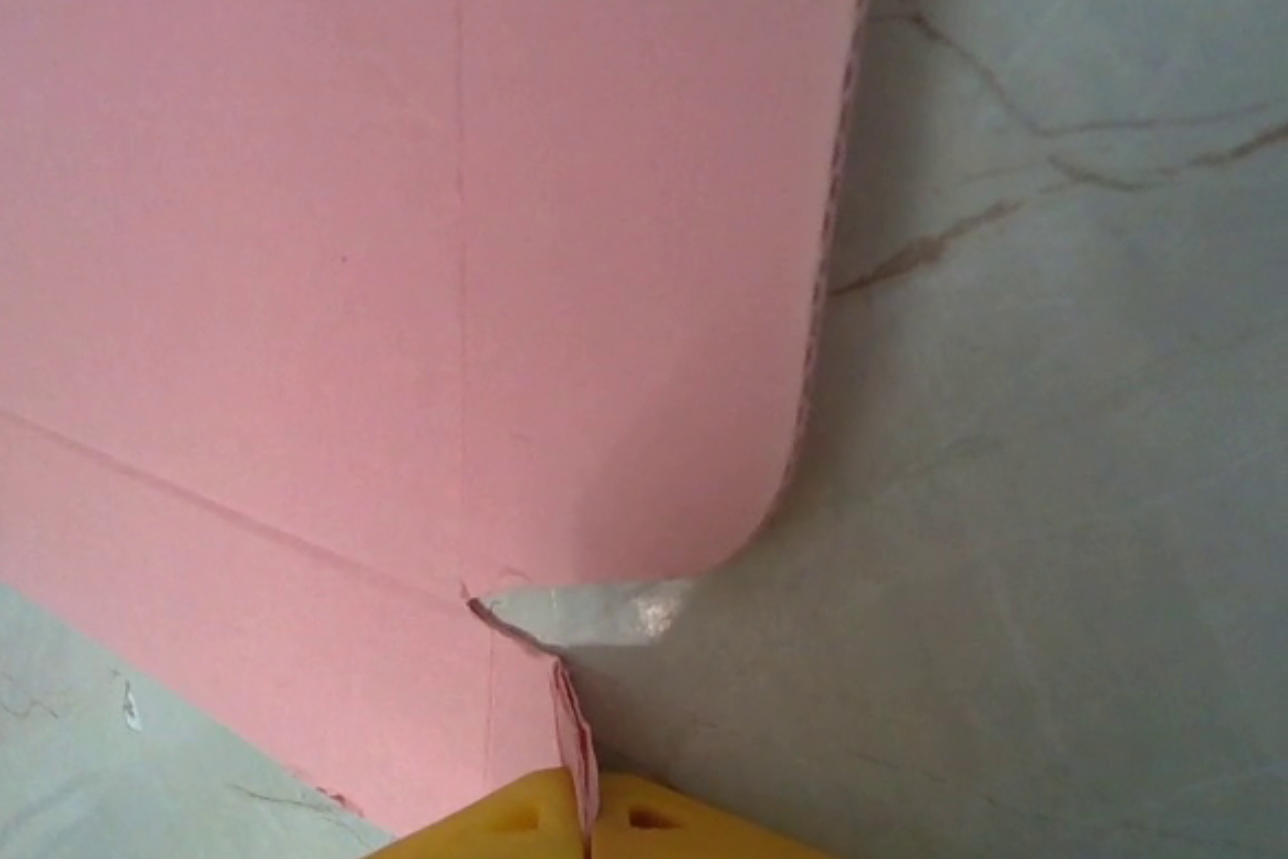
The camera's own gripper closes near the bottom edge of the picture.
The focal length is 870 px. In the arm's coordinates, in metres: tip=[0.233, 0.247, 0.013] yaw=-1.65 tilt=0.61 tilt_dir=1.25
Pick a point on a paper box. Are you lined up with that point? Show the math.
Paper box: at (322, 255)
Going straight down, the gripper lands at: (606, 806)
Error right in the image ≈ -0.035 m
Error up in the image ≈ 0.058 m
Image right, in the arm's axes = (cos(yaw), sin(yaw)) = (cos(-1.65), sin(-1.65)) = (-0.079, -0.997)
Image up, in the arm's axes = (-sin(yaw), cos(yaw)) = (0.997, -0.079)
Move = error right * image right + error up * image up = -0.035 * (-0.079, -0.997) + 0.058 * (0.997, -0.079) = (0.061, 0.030) m
New position = tip + move = (0.233, 0.247) + (0.061, 0.030) = (0.294, 0.277) m
Length of the move = sqrt(0.061^2 + 0.030^2) = 0.068 m
Lined up (within 0.02 m)? 0.068 >= 0.02, so no
